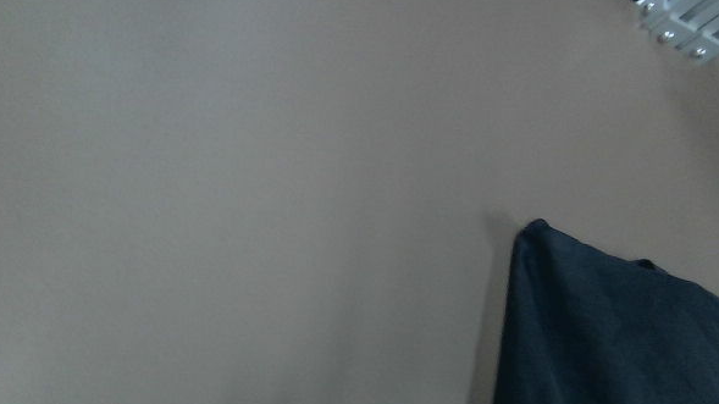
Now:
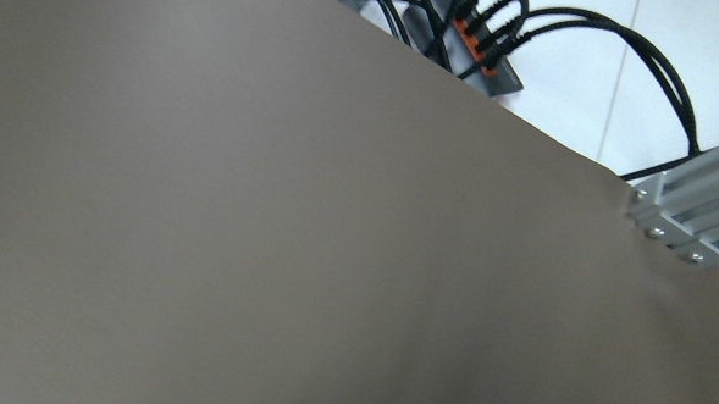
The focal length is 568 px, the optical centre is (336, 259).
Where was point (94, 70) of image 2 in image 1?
[245, 58]
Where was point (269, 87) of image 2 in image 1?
[357, 34]
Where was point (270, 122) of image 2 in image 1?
[369, 60]
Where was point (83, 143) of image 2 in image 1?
[265, 113]
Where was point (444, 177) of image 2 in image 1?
[493, 63]
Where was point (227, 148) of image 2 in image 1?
[351, 87]
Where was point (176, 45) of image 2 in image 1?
[287, 23]
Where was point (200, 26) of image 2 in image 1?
[295, 3]
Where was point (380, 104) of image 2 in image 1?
[432, 23]
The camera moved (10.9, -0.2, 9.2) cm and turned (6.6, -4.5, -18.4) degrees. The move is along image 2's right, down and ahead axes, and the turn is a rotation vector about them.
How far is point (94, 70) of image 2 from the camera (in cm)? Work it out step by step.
Match in image 1: (245, 58)
Lens distortion: small
Without the rotation = (245, 58) rotated by (-6.6, 4.5, 18.4) degrees = (347, 118)
Disparity in x = 347 - 94 = 253 px
Pixels from centre = 347 - 336 = 11 px
Depth = (focal length · move right - pixels from centre · move ahead) / disparity = (568 · 10.9 - 11 · 9.2) / 253 = (6191.2 - 101.2) / 253 = 6090 / 253 = 24.1 cm
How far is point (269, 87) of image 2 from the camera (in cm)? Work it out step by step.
Match in image 1: (357, 34)
Lens distortion: small
Without the rotation = (357, 34) rotated by (-6.6, 4.5, 18.4) degrees = (458, 128)
Disparity in x = 458 - 269 = 189 px
Pixels from centre = 458 - 336 = 122 px
Depth = (focal length · move right - pixels from centre · move ahead) / disparity = (568 · 10.9 - 122 · 9.2) / 189 = (6191.2 - 1122.4) / 189 = 5068.8 / 189 = 26.8 cm
